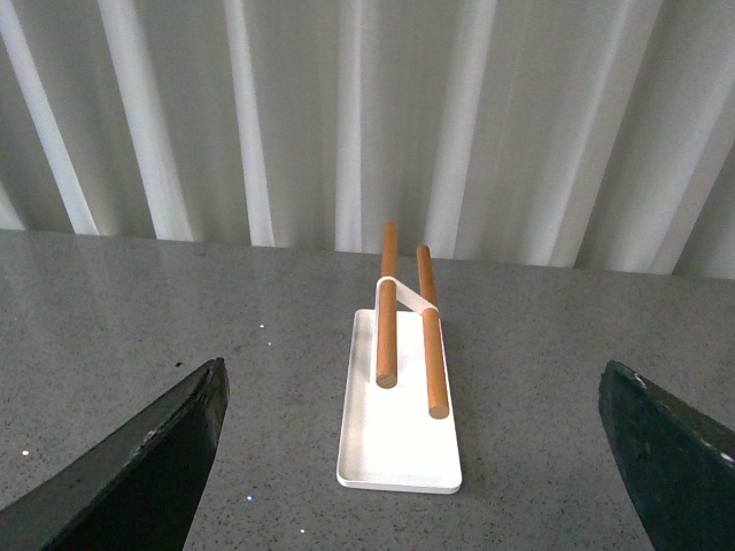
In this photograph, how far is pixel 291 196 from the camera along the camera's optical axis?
70.7 cm

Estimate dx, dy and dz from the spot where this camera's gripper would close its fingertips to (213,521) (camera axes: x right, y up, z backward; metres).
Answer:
(-0.128, -0.163, -0.249)

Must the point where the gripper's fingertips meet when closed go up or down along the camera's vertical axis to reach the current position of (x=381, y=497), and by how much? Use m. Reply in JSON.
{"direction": "down", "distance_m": 0.155}

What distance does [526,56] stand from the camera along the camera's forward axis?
582mm

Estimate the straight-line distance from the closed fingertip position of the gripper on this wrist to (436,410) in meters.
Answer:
0.22

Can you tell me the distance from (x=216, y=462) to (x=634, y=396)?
383mm

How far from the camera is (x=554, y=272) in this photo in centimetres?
71.3

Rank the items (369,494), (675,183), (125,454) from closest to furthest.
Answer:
1. (125,454)
2. (369,494)
3. (675,183)

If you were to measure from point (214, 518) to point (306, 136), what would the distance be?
1.677 feet

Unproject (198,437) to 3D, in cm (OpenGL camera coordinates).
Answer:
(-3.1, -2.9, -8.5)

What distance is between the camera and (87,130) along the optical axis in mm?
673

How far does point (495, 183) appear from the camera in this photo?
0.68 m

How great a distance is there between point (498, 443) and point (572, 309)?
28.0 centimetres

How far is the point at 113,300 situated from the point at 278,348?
9.79 inches

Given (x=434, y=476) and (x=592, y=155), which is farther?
(x=592, y=155)

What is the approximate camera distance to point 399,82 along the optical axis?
60.3cm

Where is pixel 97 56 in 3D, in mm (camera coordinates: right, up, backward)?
(-372, 312, -625)

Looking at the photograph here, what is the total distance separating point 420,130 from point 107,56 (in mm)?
443

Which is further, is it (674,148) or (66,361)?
(674,148)

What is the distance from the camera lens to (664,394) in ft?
0.28

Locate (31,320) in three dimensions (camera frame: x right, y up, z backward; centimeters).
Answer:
(-41.4, -4.7, -55.9)

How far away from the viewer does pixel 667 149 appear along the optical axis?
2.052 feet

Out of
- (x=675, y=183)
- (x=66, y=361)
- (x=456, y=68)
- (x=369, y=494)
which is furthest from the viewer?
(x=675, y=183)

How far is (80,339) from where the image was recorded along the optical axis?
533mm

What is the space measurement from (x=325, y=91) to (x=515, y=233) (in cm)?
36.6

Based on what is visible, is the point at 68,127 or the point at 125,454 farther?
the point at 68,127

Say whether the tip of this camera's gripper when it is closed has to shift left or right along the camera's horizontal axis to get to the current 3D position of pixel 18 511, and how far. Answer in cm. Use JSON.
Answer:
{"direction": "left", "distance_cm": 5.4}
